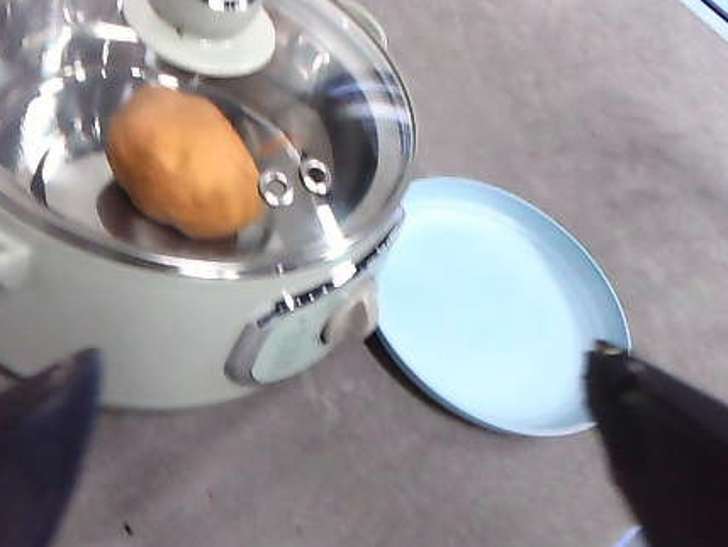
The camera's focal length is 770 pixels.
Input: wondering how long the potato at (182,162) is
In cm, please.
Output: About 9.3 centimetres
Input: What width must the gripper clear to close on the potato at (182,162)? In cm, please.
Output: About 6.5 centimetres
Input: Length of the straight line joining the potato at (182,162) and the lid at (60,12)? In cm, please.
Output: About 11.4 centimetres
